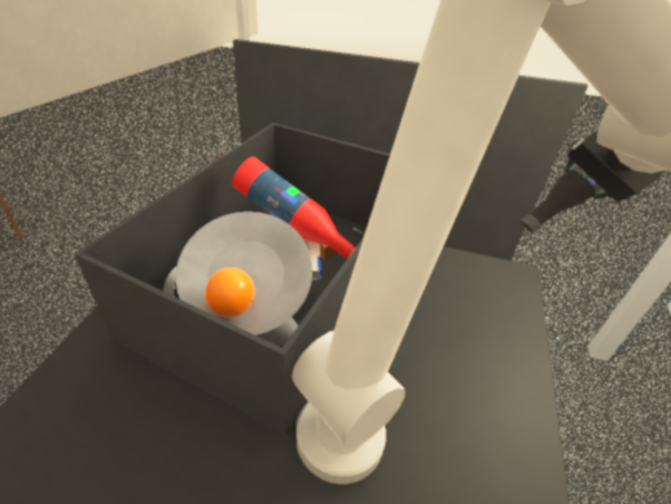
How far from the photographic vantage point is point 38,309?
195.0 centimetres

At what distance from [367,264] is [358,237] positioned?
641mm

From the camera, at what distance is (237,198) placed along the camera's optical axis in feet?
3.429

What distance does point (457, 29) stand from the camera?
0.335 meters

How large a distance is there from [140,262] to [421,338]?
57.6 cm

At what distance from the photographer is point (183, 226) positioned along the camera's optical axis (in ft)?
2.915

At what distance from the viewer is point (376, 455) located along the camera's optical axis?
0.648 metres

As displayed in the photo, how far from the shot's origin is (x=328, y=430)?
0.613 meters

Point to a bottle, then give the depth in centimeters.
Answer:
(288, 205), 84.3 centimeters

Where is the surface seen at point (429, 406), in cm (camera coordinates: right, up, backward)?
(16.4, -27.1, -75.6)

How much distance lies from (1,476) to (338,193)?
86.6 cm

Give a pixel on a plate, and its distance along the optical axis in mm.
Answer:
(253, 254), 759 mm

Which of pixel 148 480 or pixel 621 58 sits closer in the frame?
pixel 621 58

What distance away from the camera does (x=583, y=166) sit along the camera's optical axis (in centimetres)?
66.2

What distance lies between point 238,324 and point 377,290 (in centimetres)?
31.5

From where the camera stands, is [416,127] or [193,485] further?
[193,485]

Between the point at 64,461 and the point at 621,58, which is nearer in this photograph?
the point at 621,58

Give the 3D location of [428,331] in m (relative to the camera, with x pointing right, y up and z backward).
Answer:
(0.189, -0.163, -0.886)

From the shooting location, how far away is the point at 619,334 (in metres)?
1.846
